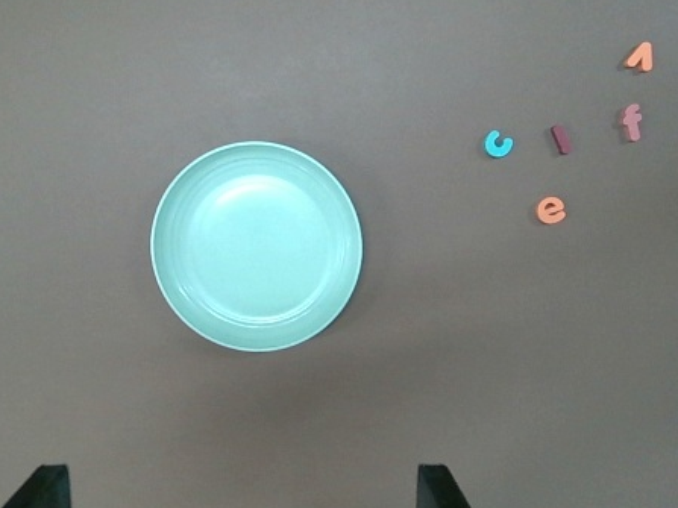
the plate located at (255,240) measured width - 19.5 cm
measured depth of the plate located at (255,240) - 56.6 cm
